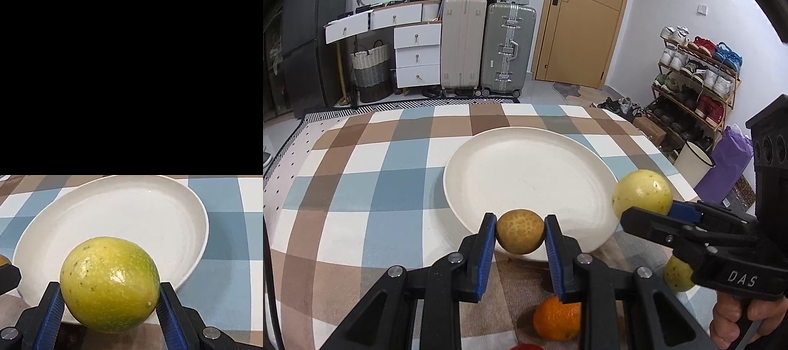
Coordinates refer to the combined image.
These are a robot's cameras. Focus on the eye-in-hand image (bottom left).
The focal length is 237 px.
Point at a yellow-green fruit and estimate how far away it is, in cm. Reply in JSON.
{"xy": [110, 283], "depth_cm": 10.4}
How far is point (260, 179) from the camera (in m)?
0.269
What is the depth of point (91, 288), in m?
0.105
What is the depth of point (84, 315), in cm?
10.8
